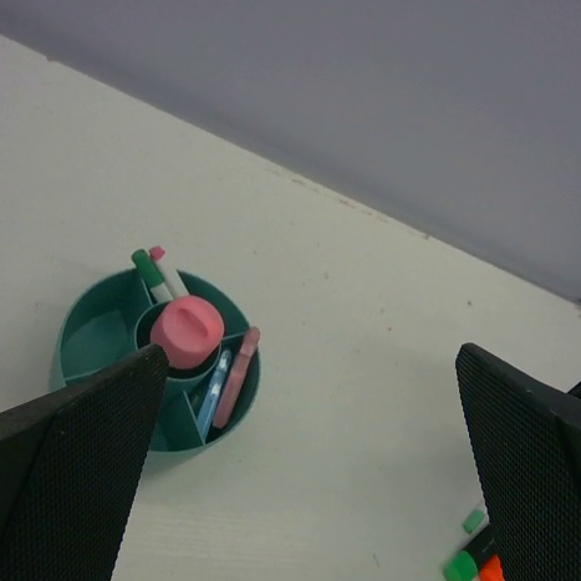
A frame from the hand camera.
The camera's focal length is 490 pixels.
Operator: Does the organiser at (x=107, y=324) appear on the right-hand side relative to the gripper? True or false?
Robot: false
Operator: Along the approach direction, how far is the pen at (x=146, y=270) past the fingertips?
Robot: 18.0 centimeters
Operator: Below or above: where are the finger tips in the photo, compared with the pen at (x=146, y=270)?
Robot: below
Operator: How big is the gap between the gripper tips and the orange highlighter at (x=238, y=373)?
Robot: 24.8 centimeters
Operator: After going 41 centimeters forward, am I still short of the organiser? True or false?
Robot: false
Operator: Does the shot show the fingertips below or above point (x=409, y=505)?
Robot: above
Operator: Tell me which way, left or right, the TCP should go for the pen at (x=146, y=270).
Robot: left
